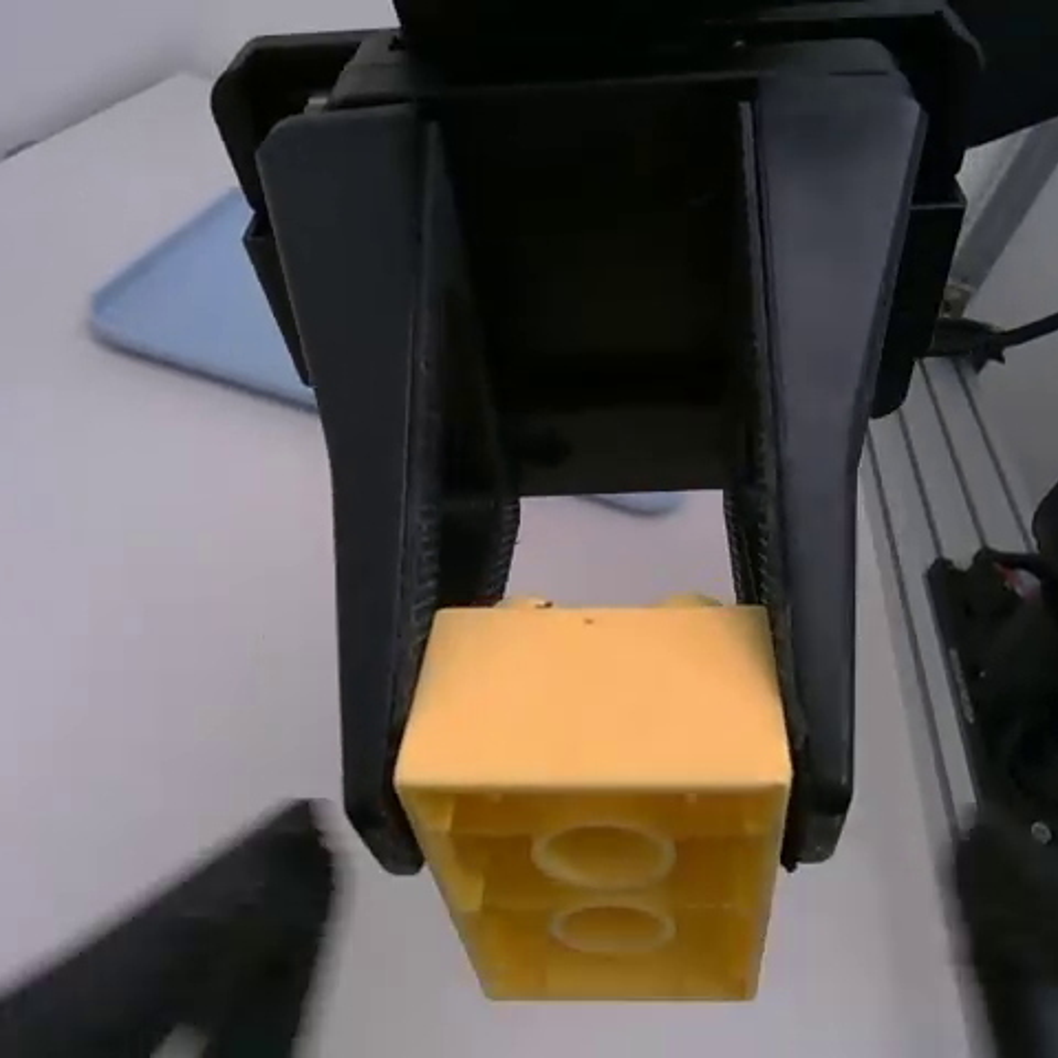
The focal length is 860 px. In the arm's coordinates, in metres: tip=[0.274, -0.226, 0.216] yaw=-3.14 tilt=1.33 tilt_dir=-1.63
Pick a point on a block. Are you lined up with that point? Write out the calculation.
Block: pixel (607, 702)
Spot straight below the gripper: (640, 849)
Gap right in the image ≈ -0.011 m
Gap up in the image ≈ -0.005 m (measured in the arm's xy plane; from this camera angle, the point appears above the landing spot)
Image right, in the arm's axes = (cos(yaw), sin(yaw)) = (cos(-3.14), sin(-3.14)) = (-1.000, -0.002)
Image up, in the arm's axes = (-sin(yaw), cos(yaw)) = (0.002, -1.000)
Move = gap right × image right + gap up × image up = -0.011 × (-1.000, -0.002) + (-0.005) × (0.002, -1.000) = (0.011, 0.005) m
Goal = tip + move = (0.274, -0.226) + (0.011, 0.005) = (0.285, -0.221) m
Length of the move = √(0.011² + 0.005²) = 0.012 m
Lined up (within 0.02 m)? 0.012 < 0.02, so yes
